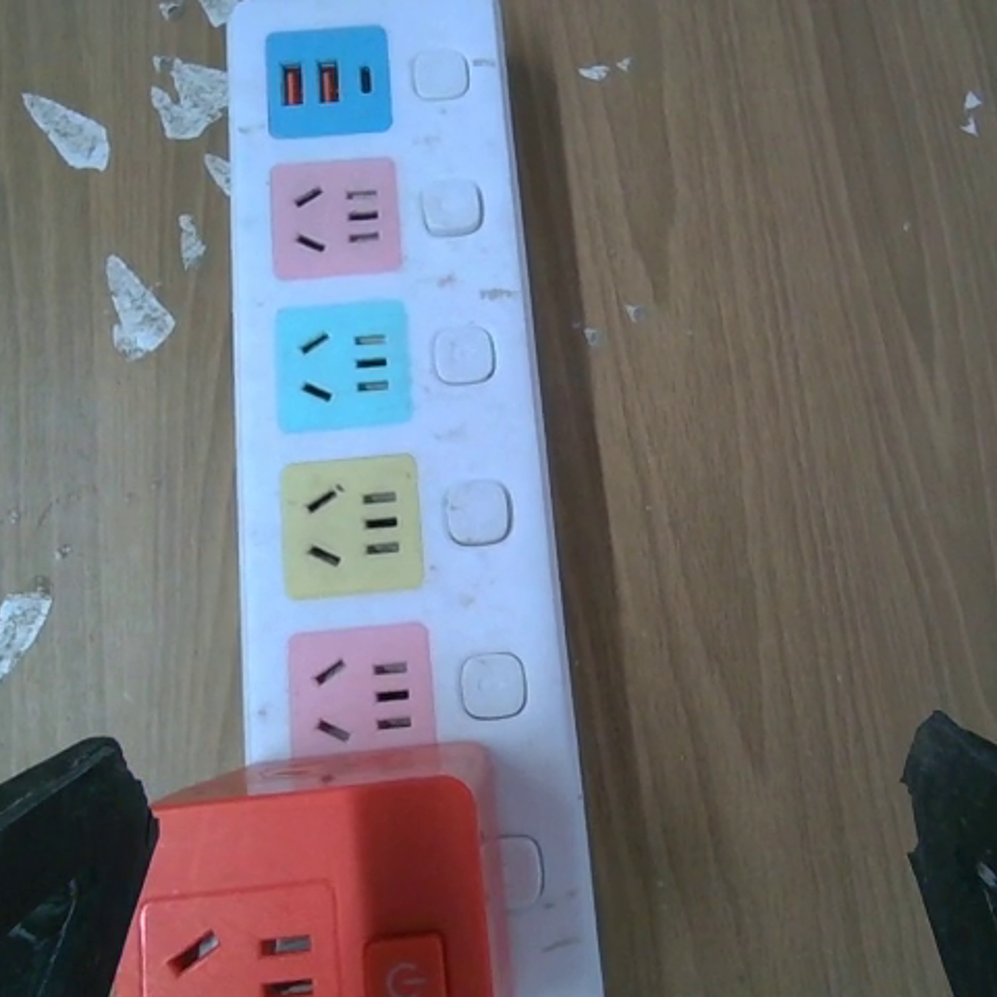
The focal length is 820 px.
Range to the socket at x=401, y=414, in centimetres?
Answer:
20.6 centimetres
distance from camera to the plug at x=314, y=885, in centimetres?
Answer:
12.8 centimetres
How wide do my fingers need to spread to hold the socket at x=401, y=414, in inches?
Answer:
1.3 inches
